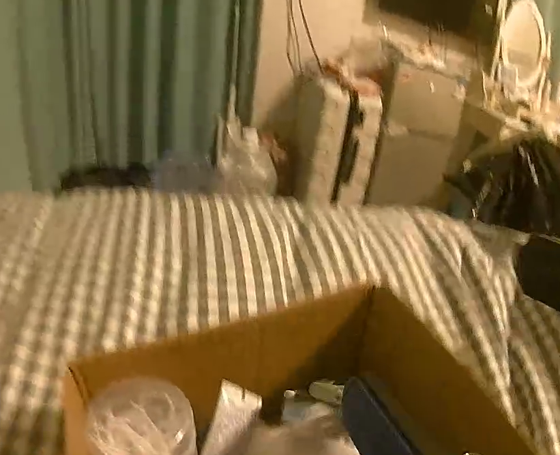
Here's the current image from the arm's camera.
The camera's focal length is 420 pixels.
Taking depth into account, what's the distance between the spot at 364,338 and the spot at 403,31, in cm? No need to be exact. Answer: About 207 centimetres
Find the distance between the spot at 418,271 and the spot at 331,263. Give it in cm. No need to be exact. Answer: About 11 centimetres
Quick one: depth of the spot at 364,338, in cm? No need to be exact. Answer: About 31 centimetres
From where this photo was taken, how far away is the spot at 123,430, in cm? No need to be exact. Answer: About 20 centimetres
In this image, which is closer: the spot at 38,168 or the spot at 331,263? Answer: The spot at 331,263
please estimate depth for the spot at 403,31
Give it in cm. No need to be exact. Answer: About 196 centimetres
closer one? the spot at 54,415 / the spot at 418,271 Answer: The spot at 54,415
